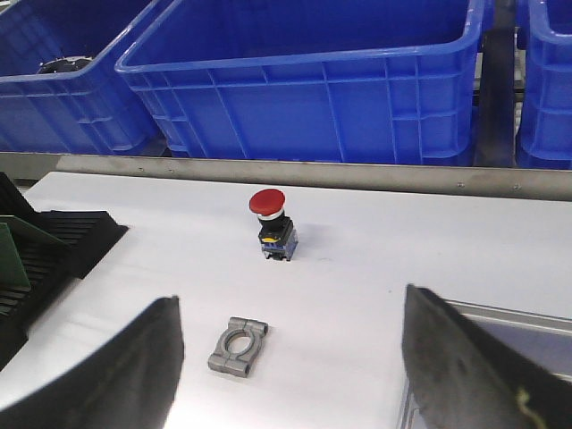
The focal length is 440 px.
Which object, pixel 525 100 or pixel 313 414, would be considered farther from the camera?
pixel 525 100

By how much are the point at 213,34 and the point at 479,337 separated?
0.73 meters

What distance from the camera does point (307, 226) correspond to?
521 millimetres

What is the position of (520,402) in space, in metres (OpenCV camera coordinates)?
(0.035, 0.029, 0.066)

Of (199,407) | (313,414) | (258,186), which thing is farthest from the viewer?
(258,186)

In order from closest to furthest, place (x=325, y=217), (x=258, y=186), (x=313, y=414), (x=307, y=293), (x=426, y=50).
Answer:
1. (x=313, y=414)
2. (x=426, y=50)
3. (x=307, y=293)
4. (x=325, y=217)
5. (x=258, y=186)

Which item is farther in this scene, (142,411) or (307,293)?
(307,293)

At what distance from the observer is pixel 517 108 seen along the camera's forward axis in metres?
0.54

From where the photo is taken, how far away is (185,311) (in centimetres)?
46.1

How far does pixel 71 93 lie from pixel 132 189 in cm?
15.7

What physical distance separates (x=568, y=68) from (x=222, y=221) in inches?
15.62

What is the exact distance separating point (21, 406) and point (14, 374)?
0.46m

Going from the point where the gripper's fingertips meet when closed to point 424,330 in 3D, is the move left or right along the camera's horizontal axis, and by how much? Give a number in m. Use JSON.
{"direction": "right", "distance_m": 0.029}

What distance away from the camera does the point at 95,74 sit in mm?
595

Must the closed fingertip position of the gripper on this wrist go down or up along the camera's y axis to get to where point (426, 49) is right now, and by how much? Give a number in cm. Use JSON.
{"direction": "up", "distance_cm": 17.3}

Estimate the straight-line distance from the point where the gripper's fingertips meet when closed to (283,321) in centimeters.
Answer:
31.7

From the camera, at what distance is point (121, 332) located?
0.09 metres

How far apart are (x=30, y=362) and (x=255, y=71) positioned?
1.258 feet

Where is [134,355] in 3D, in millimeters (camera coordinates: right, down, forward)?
(-29, 29, 85)

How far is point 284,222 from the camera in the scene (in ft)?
1.54

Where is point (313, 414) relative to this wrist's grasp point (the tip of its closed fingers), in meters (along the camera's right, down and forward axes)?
(0.021, 0.133, 0.233)

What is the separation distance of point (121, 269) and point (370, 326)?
30.8 centimetres

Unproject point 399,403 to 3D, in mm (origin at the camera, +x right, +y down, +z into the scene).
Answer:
(90, 153, 341)

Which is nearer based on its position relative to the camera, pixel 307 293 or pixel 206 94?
pixel 307 293

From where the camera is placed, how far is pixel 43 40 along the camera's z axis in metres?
0.96

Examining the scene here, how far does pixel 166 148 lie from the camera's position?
671mm

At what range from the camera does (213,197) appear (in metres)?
0.61
